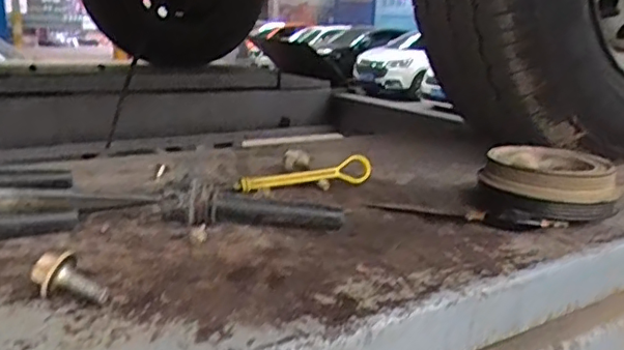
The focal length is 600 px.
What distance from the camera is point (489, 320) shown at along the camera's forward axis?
419mm

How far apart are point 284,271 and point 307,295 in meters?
0.040

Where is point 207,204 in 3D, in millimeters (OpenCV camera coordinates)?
(-85, 24, 484)

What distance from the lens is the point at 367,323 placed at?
0.356m

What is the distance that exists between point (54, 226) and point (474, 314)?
0.319 m

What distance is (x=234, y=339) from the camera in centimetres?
32.7

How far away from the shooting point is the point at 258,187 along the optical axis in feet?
1.935

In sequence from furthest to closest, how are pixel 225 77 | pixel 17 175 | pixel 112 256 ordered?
1. pixel 225 77
2. pixel 17 175
3. pixel 112 256

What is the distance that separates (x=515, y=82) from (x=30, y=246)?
1.655ft

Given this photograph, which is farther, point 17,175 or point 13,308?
point 17,175

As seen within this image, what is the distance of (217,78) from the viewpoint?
246.8cm

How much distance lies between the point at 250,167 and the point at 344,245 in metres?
0.264

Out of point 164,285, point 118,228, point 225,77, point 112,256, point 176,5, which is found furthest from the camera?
point 225,77

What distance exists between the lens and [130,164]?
2.227ft

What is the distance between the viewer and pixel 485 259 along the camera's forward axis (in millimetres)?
454

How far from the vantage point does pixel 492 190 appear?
565 mm

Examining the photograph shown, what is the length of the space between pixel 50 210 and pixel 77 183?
0.156 metres

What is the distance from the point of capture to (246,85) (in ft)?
8.244

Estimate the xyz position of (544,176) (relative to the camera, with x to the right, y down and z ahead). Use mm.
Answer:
(201, 1, 516)

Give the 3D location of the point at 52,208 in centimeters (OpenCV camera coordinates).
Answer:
(-19.9, 2.6, 45.7)

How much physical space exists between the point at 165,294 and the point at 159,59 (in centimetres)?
211.8

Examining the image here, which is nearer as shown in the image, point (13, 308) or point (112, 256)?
point (13, 308)

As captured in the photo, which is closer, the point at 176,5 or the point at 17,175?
the point at 17,175
